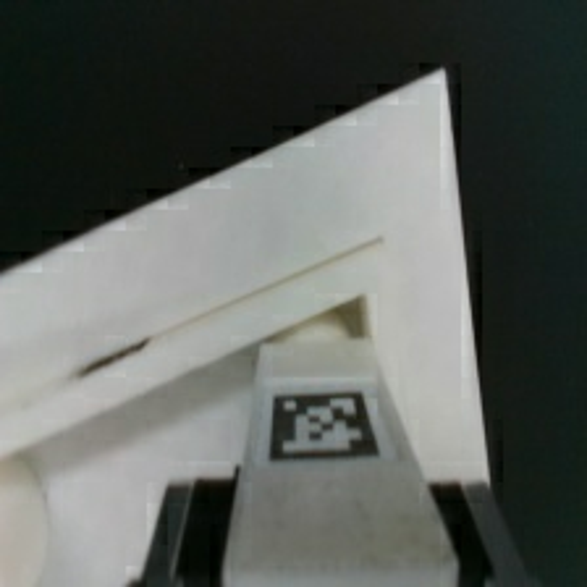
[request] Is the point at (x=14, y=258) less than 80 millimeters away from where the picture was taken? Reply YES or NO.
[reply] NO
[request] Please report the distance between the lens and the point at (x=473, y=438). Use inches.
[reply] 4.6 inches
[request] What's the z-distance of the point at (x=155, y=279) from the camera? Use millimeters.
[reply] 117 millimeters
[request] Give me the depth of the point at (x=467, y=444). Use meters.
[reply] 0.116 meters
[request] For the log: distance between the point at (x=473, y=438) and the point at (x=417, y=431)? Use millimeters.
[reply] 15 millimeters
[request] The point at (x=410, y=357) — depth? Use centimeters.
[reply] 11.5 centimeters
